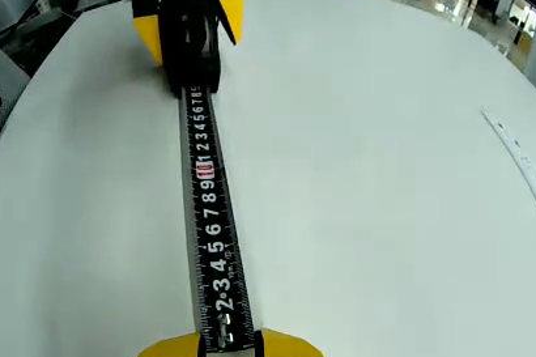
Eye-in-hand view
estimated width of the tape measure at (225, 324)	0.9 inches
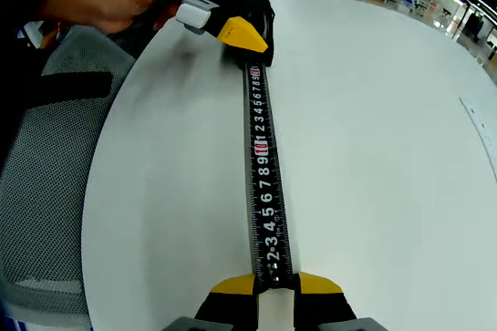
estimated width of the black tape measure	0.9 inches
